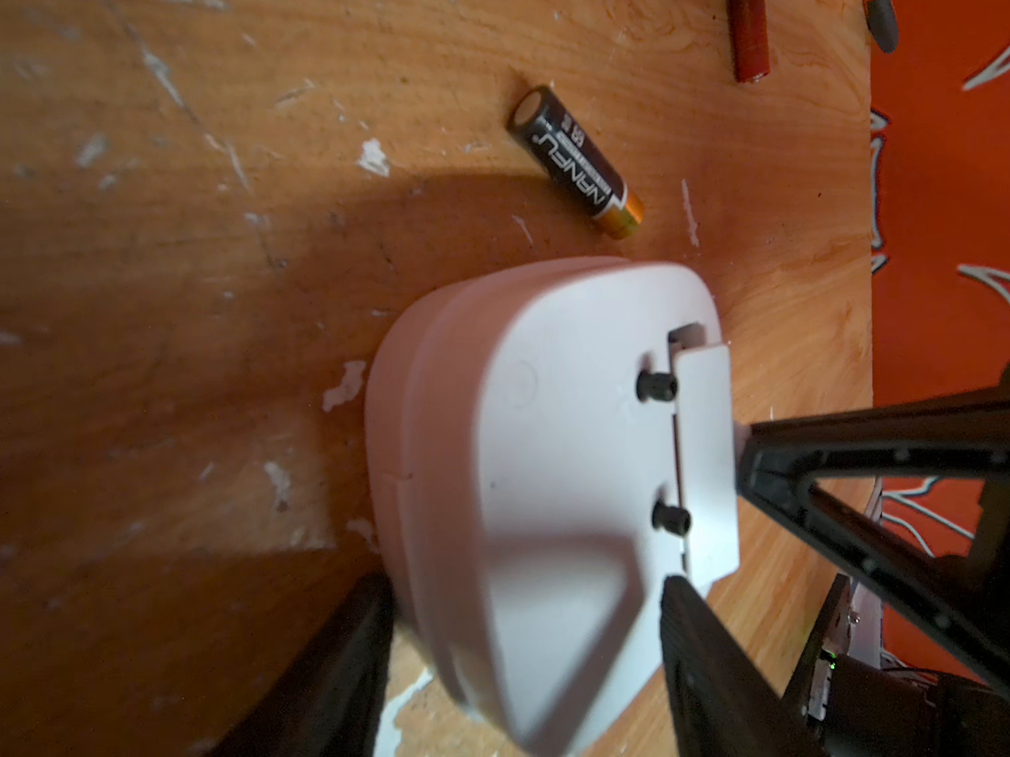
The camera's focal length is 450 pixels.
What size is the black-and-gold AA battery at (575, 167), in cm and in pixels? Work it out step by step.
Actual size ≈ 5.0 cm
Edges: (521, 100), (630, 234)
Size in pixels = sqrt((630 - 521)^2 + (234 - 100)^2) = 173 px
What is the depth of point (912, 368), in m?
0.50
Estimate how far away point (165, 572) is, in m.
0.07
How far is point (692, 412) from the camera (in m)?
0.11
